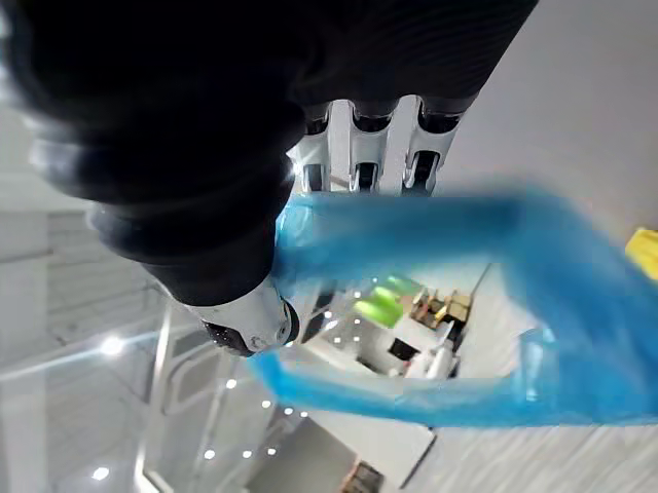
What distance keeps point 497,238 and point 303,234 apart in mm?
53

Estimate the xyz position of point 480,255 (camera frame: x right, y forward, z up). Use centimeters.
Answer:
(4.6, 9.1, 0.0)

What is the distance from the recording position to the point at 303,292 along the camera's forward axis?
93 millimetres

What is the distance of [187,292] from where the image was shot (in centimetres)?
6.9

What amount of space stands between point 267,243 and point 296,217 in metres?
0.03

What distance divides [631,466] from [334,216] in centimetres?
159.8

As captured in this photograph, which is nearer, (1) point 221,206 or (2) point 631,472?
(1) point 221,206

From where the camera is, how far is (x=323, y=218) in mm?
89

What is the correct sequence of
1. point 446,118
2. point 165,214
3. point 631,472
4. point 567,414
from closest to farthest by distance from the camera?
point 165,214 → point 446,118 → point 567,414 → point 631,472

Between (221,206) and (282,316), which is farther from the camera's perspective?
(282,316)

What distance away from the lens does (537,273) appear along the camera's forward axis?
0.288 ft

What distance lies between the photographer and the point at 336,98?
5.7 cm

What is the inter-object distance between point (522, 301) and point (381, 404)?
68 mm

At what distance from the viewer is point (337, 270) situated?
0.09 metres

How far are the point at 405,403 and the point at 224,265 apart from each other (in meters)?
0.10

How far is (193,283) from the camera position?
0.218 feet

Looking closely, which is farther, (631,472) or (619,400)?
(631,472)

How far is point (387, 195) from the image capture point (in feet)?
0.29

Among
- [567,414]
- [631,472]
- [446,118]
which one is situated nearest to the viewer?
[446,118]

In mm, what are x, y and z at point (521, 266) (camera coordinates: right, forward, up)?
(55, 88, -3)

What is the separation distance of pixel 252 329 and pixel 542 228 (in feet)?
0.28

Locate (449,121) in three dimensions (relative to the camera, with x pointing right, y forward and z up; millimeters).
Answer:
(33, 83, 36)

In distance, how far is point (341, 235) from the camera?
0.290 ft
